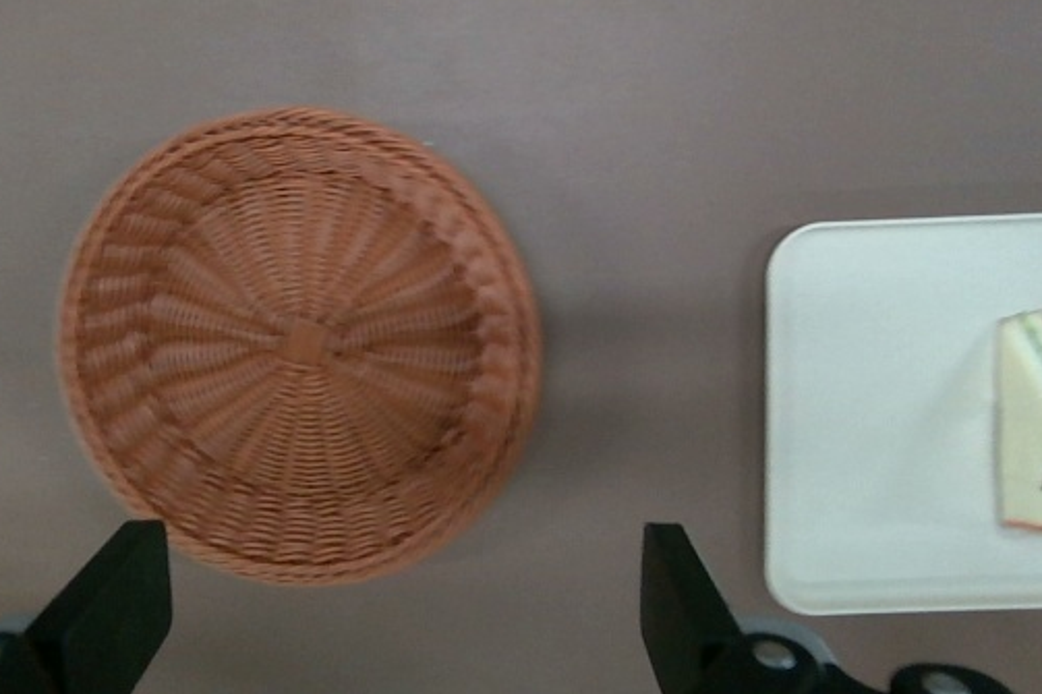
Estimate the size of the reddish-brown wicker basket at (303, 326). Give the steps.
True span ≈ 28.8 cm
Edge pixels: (128, 174), (471, 516)
Span in the image = √((471 − 128)² + (516 − 174)²) = 484 px
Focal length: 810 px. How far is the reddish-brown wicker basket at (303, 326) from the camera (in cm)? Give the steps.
Depth = focal length × true span / span in the image = 810 × 28.8 / 484 = 48.2 cm
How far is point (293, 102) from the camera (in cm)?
51.5
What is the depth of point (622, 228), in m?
0.519
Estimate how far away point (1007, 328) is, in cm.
51.4
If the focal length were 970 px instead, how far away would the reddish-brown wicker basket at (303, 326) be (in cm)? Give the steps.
Depth = focal length × true span / span in the image = 970 × 28.8 / 484 = 57.7 cm
